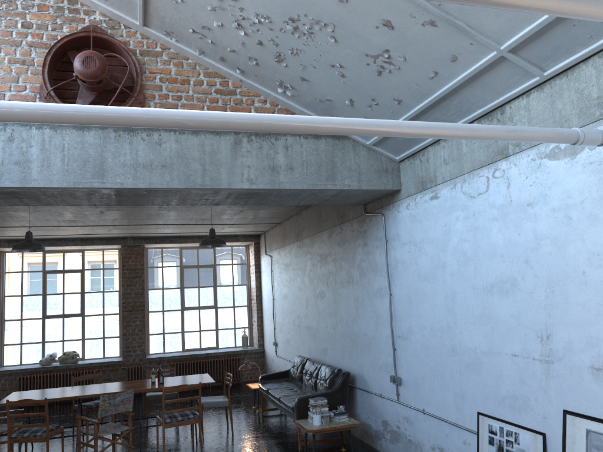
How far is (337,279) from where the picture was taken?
868 cm

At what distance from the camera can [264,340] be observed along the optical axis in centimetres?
1395

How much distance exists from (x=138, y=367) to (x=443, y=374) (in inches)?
367

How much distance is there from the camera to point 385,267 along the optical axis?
22.8 ft

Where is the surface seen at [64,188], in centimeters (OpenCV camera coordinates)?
(-246, -39, 542)

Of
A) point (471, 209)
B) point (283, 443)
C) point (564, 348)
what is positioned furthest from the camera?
point (283, 443)

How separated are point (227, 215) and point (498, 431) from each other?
7193mm

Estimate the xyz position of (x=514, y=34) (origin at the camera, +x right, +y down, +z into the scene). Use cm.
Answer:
(156, -141, 383)

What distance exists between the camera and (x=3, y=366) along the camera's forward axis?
12.9 m

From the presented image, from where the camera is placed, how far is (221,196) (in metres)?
6.31

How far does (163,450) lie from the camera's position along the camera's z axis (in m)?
7.44

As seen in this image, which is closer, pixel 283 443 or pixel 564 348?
pixel 564 348

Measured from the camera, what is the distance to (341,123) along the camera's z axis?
2809mm

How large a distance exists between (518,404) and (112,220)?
28.0 feet

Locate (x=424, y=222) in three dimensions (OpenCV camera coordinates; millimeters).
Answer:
(1405, -44, 5974)

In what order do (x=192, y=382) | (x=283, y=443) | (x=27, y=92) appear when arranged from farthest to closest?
(x=192, y=382)
(x=283, y=443)
(x=27, y=92)

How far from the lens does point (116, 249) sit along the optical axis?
14043 millimetres

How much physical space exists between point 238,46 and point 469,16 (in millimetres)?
2513

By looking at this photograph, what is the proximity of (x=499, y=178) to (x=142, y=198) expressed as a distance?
3915 millimetres

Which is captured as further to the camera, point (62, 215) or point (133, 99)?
point (62, 215)

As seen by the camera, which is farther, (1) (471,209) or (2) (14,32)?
(2) (14,32)

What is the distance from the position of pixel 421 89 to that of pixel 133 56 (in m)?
3.18

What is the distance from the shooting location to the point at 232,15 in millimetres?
4960
